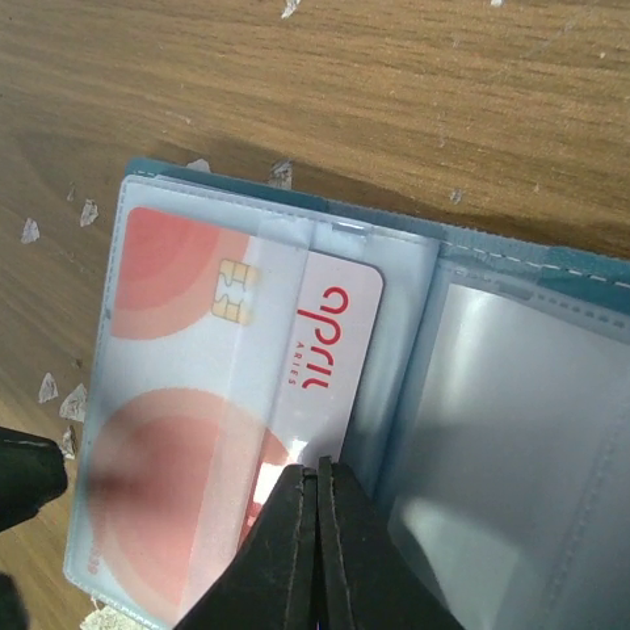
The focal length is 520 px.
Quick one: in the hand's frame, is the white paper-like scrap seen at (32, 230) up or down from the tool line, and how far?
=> Up 2.3 cm.
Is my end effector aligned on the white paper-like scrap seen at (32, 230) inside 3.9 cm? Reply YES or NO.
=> NO.
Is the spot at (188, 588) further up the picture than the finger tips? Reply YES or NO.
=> NO.
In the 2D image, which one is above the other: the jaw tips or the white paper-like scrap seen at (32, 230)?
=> The white paper-like scrap seen at (32, 230).
